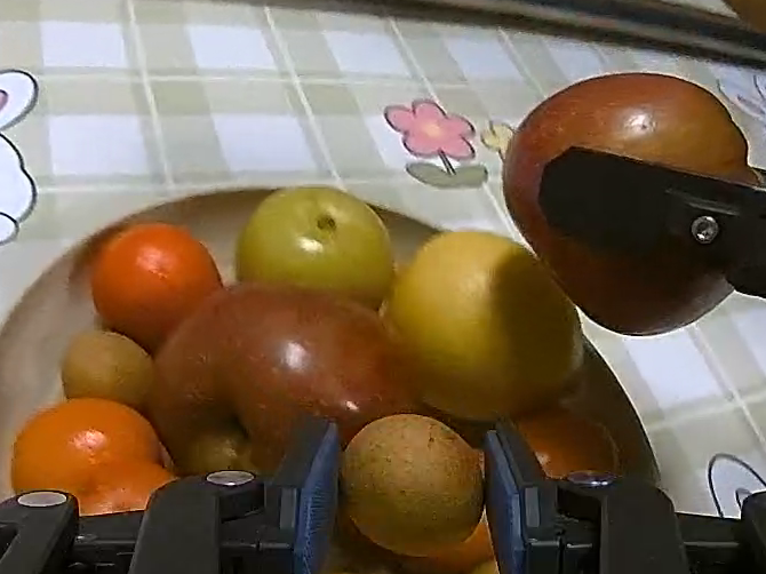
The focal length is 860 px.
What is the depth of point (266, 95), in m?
0.347
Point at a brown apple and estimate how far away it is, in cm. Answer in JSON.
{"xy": [254, 359], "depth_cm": 18.5}
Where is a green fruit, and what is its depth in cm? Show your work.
Pixel: (305, 234)
Edge pixels: (245, 226), (392, 255)
Span in the image = sqrt((392 - 245)**2 + (255 - 226)**2) = 150 px
Real span ~ 4.4 cm
Depth = focal length * real span / span in the image = 860 * 4.4 / 150 = 25.2 cm
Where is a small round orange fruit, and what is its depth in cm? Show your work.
Pixel: (152, 271)
Edge pixels: (102, 321), (192, 234)
Span in the image = sqrt((192 - 102)**2 + (321 - 234)**2) = 125 px
Real span ~ 3.5 cm
Depth = focal length * real span / span in the image = 860 * 3.5 / 125 = 24.1 cm
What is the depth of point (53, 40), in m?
0.325
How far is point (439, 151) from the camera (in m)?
0.360
